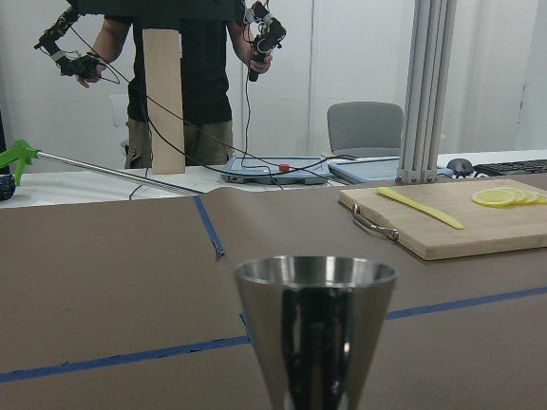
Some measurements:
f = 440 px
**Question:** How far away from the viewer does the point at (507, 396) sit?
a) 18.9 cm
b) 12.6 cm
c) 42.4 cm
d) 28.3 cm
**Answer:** d

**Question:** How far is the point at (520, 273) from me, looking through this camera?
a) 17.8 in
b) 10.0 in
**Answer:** a

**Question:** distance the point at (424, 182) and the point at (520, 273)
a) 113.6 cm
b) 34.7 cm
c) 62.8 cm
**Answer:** b

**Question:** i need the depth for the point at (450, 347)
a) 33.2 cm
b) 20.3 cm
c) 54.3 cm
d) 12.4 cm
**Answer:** a

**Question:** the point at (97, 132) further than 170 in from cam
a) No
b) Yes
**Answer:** a

